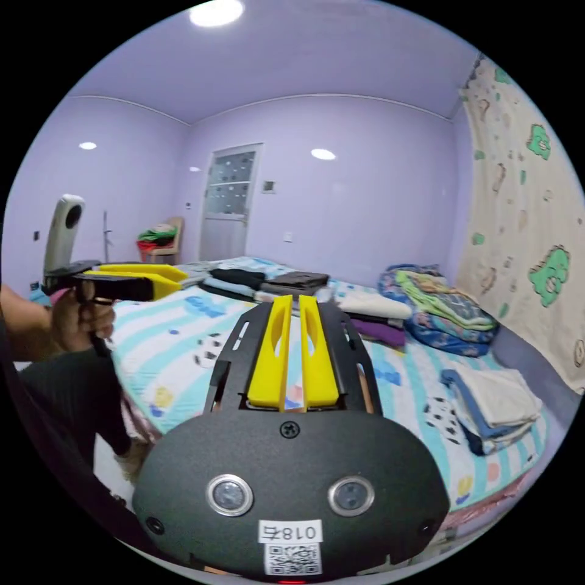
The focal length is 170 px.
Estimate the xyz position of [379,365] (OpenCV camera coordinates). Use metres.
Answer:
(0.253, 0.200, 0.446)

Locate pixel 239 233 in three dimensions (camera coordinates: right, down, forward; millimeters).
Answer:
(-571, -668, 1673)

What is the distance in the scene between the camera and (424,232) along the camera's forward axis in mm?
1129

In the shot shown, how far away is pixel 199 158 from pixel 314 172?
162.2cm

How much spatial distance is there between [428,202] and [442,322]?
47.07 inches

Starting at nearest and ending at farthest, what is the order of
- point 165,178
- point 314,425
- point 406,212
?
point 314,425 < point 406,212 < point 165,178

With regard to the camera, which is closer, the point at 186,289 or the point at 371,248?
the point at 186,289

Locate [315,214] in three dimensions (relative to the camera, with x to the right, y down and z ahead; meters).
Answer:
(0.185, -0.726, 1.387)

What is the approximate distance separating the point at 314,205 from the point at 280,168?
52.4 cm

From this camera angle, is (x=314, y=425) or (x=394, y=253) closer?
(x=314, y=425)

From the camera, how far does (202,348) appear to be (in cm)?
37.9

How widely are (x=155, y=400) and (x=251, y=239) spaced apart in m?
1.61

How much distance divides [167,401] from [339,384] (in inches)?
13.30

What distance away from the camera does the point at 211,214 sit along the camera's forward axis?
173.3 cm

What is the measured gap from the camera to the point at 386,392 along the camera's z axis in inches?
13.57

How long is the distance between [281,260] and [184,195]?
66.99 inches

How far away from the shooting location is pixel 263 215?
1.53 meters

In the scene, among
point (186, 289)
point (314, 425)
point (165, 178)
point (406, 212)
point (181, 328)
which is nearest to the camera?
point (314, 425)

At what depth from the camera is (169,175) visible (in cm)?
163.8

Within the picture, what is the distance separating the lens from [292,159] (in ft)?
4.30

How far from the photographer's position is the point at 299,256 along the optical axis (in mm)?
1520

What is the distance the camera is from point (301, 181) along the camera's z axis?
1343 millimetres
